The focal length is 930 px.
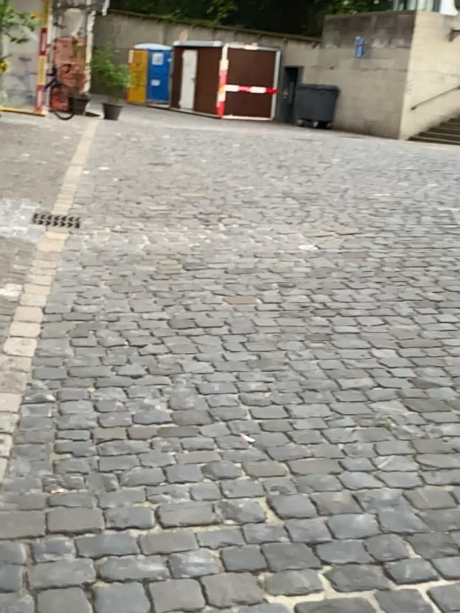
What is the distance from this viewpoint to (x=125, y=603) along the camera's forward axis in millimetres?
2513

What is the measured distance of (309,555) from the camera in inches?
110

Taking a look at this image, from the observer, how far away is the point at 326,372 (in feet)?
14.0

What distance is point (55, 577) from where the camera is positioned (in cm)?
260

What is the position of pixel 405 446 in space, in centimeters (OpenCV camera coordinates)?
(65, 52, 354)

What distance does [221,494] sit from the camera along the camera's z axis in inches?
122

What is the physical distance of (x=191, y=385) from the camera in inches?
157

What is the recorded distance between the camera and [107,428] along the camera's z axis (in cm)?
352

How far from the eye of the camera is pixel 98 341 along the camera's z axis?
4.45m

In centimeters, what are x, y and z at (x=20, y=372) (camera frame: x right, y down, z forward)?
(-89, 28, 395)

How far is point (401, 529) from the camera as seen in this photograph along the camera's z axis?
296 centimetres
